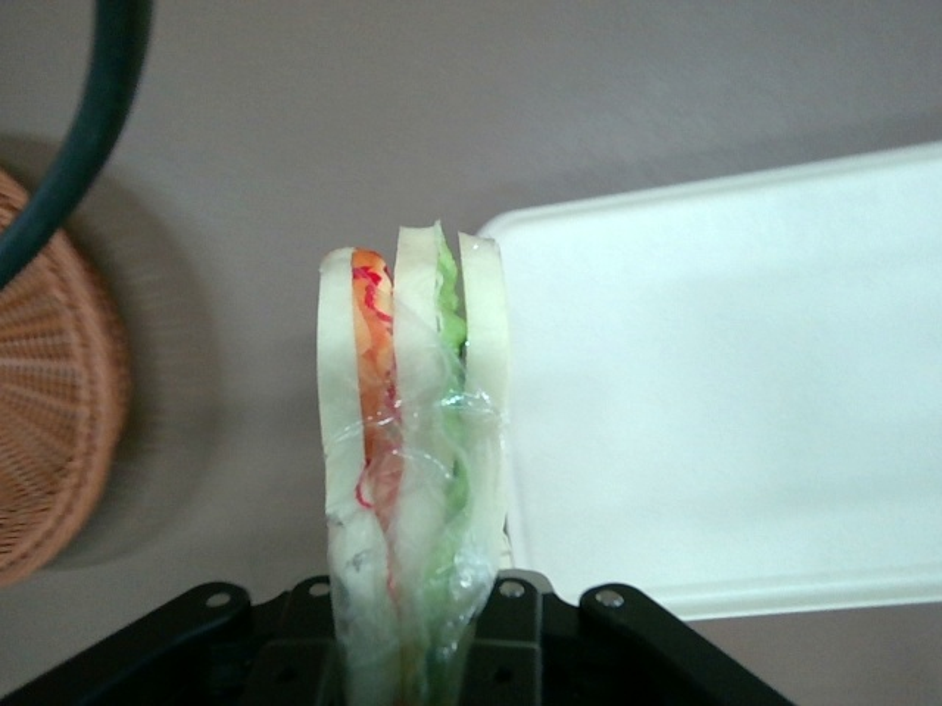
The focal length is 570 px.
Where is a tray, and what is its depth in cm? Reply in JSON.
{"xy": [736, 399], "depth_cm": 34.1}
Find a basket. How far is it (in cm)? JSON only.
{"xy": [46, 427], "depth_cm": 37.1}
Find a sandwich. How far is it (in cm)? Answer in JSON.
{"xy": [415, 441], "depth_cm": 14.0}
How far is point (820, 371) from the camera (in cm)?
33.3
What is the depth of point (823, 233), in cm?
32.1
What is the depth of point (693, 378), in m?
0.34
